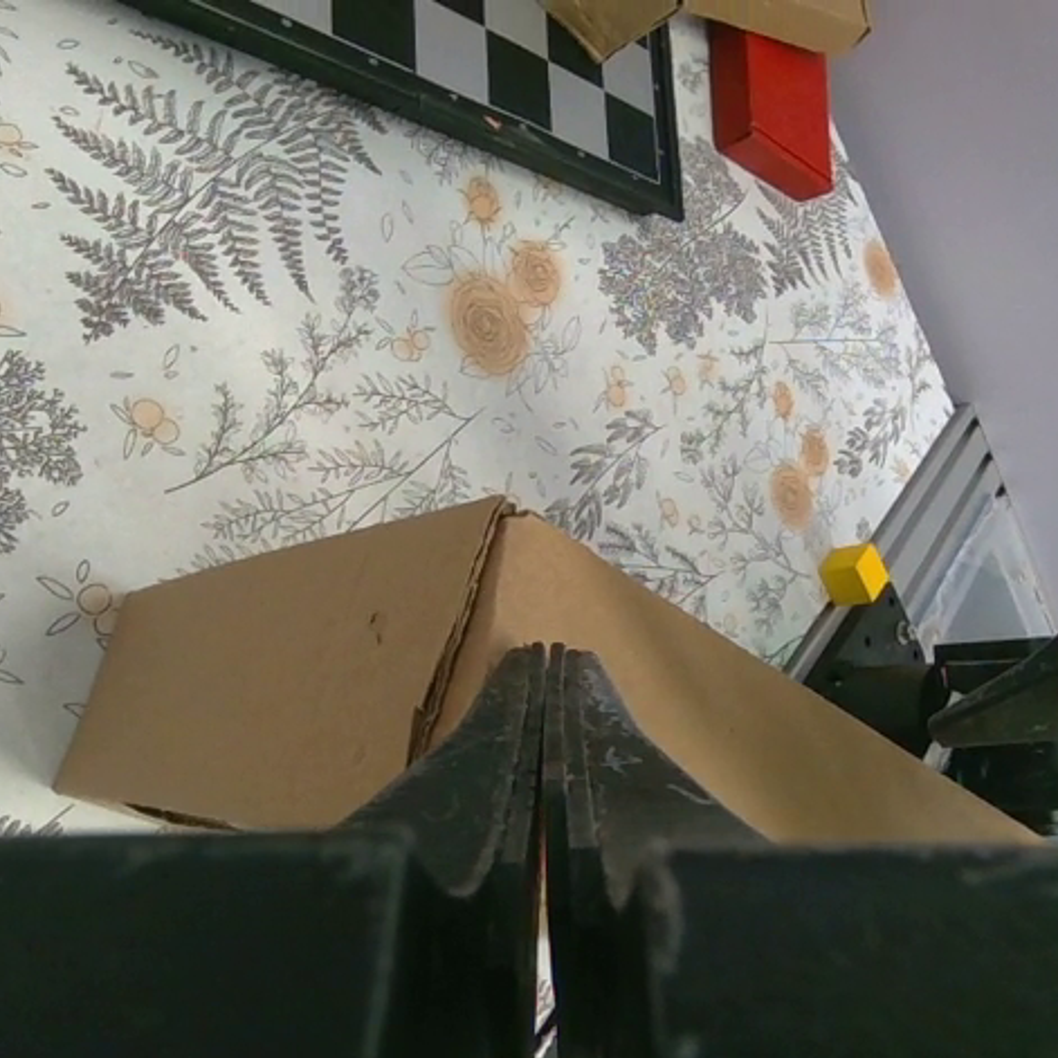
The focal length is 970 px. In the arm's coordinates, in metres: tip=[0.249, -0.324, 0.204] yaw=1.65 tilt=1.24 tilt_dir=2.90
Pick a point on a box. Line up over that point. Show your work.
Box: at (297, 663)
Where the gripper would land: (121, 722)
Error right in the picture ≈ -0.009 m (measured parallel to the ground, though from here the point appears right of the landing spot)
Error up in the picture ≈ 0.007 m
Picture right, in the arm's axes = (cos(yaw), sin(yaw)) = (cos(1.65), sin(1.65)) = (-0.079, 0.997)
Picture up, in the arm's axes = (-sin(yaw), cos(yaw)) = (-0.997, -0.079)
Move = error right × picture right + error up × picture up = -0.009 × (-0.079, 0.997) + 0.007 × (-0.997, -0.079) = (-0.006, -0.010) m
Target = tip + move = (0.249, -0.324) + (-0.006, -0.010) = (0.243, -0.334) m
Distance to move = √((-0.006)² + (-0.010)²) = 0.012 m
Lined up to begin with (within 0.02 m)? 0.012 < 0.02, so yes
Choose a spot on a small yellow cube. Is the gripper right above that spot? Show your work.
Small yellow cube: at (854, 573)
Where the gripper would land: (121, 722)
Error right in the picture ≈ 0.377 m
Error up in the picture ≈ 0.099 m
Picture right, in the arm's axes = (cos(yaw), sin(yaw)) = (cos(1.65), sin(1.65)) = (-0.079, 0.997)
Picture up, in the arm's axes = (-sin(yaw), cos(yaw)) = (-0.997, -0.079)
Move = error right × picture right + error up × picture up = 0.377 × (-0.079, 0.997) + 0.099 × (-0.997, -0.079) = (-0.128, 0.368) m
Target = tip + move = (0.249, -0.324) + (-0.128, 0.368) = (0.121, 0.044) m
Distance to move = √((-0.128)² + 0.368²) = 0.390 m
Lined up (within 0.02 m)? 0.390 ≥ 0.02, so no
